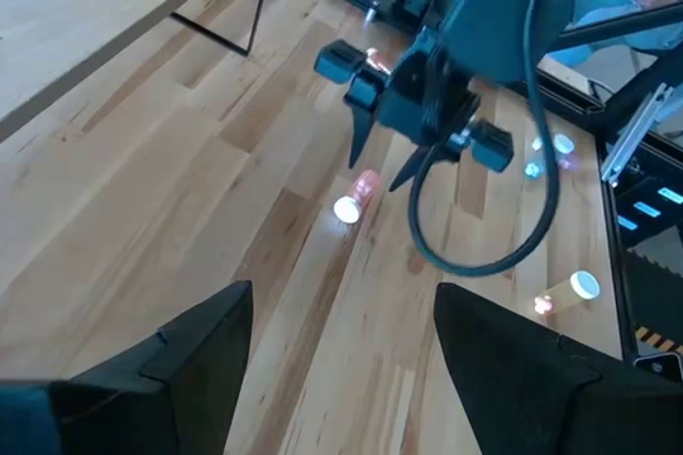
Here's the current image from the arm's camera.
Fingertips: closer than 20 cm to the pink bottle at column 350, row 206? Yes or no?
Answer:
No
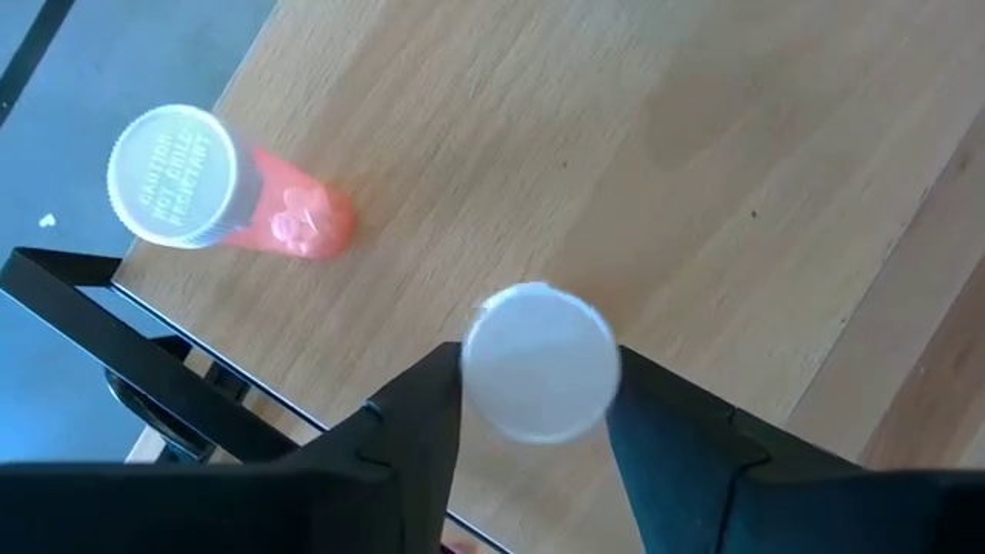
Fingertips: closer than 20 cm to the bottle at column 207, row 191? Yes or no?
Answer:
Yes
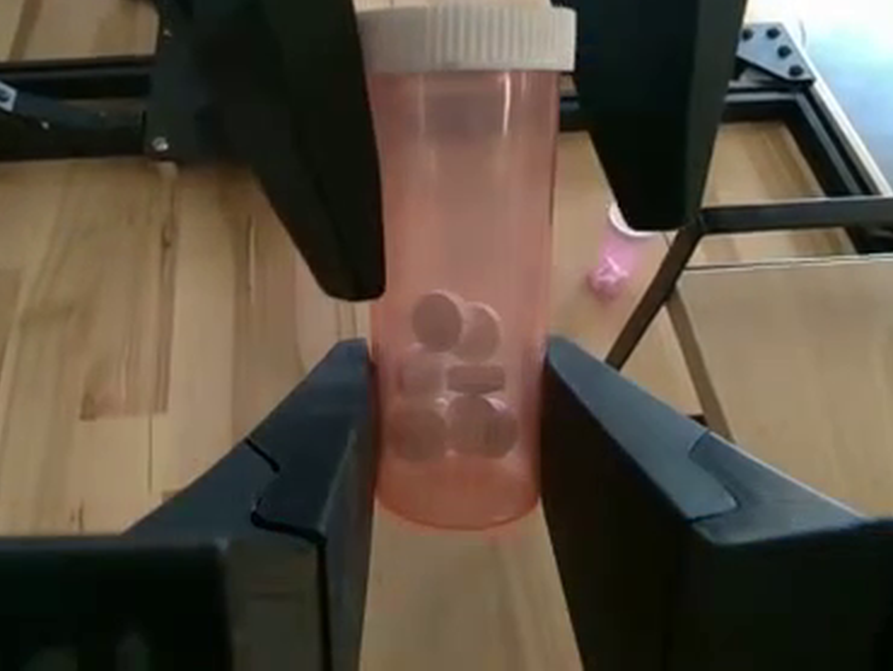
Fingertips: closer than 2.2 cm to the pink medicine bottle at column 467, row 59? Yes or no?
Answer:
No
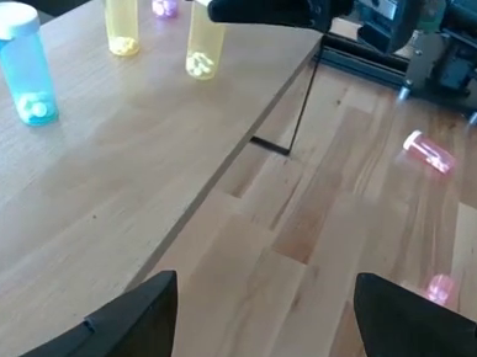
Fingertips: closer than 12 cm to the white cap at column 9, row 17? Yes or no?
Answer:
No
